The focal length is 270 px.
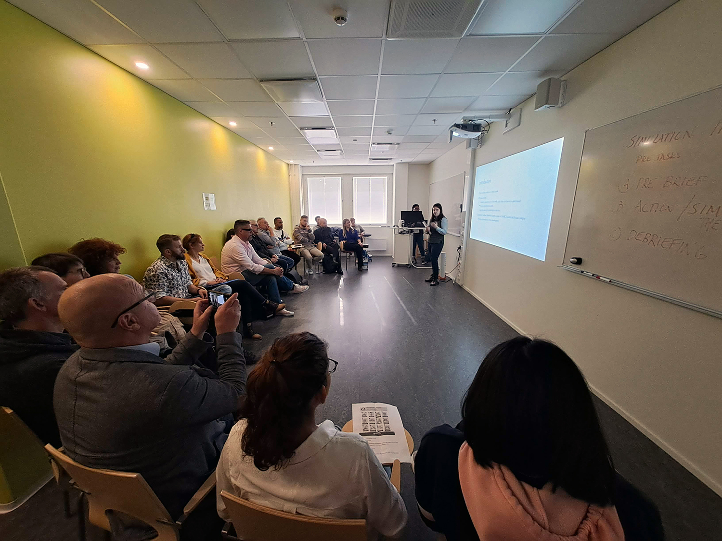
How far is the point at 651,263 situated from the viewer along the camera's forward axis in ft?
5.83

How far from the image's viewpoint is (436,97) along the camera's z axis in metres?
3.22

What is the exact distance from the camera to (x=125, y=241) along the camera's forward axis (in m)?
2.59

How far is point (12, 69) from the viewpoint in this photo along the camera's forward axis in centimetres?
171

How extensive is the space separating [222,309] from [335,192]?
25.8 feet

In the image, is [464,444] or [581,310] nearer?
[464,444]

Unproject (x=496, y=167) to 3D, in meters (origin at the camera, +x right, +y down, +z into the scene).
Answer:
(1.99, -1.51, 3.94)

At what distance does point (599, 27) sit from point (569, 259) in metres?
1.74

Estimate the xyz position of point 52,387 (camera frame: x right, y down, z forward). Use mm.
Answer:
(-1277, 486, 1110)

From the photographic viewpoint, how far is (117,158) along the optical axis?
8.14ft

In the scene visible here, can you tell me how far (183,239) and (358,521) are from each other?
352 centimetres

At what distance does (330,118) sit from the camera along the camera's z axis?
13.0 feet

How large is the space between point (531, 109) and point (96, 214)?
4.54 metres

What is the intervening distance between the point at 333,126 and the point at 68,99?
10.2 ft

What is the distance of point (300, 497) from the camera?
728 millimetres

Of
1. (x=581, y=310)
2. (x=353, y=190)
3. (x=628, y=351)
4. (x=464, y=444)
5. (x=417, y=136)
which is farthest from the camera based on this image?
(x=353, y=190)

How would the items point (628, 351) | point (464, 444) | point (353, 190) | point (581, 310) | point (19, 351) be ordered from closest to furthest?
point (464, 444), point (19, 351), point (628, 351), point (581, 310), point (353, 190)

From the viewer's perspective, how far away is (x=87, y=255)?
2.02 m

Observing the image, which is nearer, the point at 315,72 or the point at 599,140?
the point at 599,140

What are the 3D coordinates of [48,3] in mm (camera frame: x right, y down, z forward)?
(-1958, -1673, 1679)

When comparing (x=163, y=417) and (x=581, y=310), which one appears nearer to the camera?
(x=163, y=417)

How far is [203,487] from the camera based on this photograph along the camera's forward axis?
0.97m

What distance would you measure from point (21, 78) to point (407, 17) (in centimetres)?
258
